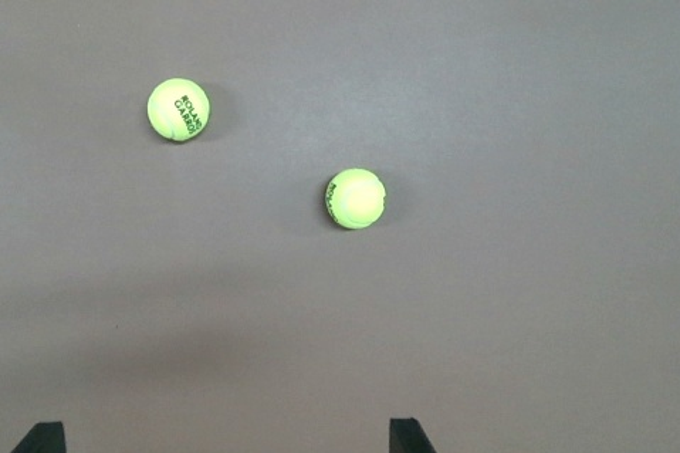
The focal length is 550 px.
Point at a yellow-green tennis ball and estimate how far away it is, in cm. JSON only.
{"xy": [178, 102], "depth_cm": 59.4}
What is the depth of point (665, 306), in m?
0.666
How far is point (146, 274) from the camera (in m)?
0.674
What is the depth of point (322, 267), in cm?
66.9
